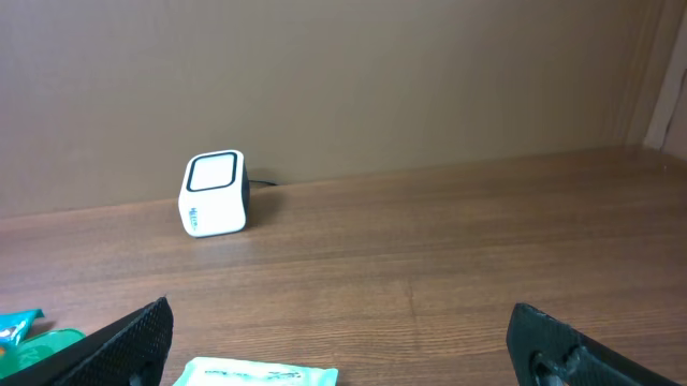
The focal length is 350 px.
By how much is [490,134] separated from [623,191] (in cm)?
20.9

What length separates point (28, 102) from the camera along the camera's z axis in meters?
0.562

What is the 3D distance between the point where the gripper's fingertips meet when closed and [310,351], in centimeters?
23.7

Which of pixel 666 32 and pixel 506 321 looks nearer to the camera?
pixel 506 321

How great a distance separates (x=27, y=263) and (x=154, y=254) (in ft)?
0.644

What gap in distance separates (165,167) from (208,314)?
35.7 centimetres

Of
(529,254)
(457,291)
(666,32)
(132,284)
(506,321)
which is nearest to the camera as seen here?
(506,321)

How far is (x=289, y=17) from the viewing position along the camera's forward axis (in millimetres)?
517

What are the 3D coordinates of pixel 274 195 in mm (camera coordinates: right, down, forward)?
(-113, 7, 599)

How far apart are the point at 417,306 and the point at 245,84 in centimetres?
42.6

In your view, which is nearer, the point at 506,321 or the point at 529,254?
the point at 506,321

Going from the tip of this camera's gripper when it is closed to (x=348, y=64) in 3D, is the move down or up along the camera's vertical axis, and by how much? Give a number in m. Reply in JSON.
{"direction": "up", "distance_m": 0.236}

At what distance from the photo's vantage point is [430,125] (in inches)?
23.57

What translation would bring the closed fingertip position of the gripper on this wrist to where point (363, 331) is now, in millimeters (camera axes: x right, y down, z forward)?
(21, 94, 224)

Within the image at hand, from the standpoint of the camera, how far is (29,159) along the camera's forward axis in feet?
1.986

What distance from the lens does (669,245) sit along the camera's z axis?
374 mm

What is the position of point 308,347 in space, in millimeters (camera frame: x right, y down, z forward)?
(-28, 139, 309)

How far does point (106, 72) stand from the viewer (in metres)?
0.545

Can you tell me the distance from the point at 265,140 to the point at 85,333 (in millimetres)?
367

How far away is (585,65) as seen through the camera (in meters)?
0.559

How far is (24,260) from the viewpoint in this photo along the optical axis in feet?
1.657

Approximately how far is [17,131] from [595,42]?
3.139 ft

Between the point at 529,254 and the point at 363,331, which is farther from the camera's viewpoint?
the point at 529,254

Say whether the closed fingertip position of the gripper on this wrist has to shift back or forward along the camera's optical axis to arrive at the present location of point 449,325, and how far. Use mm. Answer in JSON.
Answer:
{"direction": "forward", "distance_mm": 219}

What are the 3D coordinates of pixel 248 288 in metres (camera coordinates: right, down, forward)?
(-0.103, 0.109, 0.390)

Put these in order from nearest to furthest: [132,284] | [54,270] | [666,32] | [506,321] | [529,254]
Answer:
[506,321] → [529,254] → [132,284] → [54,270] → [666,32]

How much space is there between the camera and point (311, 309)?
0.351 meters
